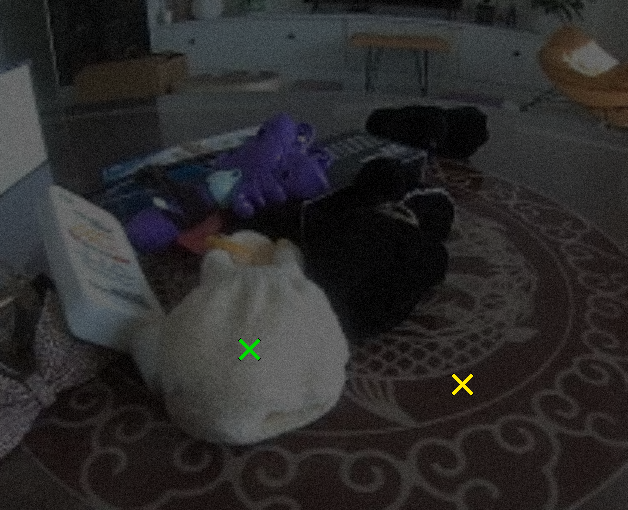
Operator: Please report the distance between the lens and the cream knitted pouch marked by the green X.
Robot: 16.1 cm.
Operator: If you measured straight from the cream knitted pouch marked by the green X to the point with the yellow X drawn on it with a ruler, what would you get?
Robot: 9.0 cm.
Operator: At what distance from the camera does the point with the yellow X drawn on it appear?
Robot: 19.6 cm.
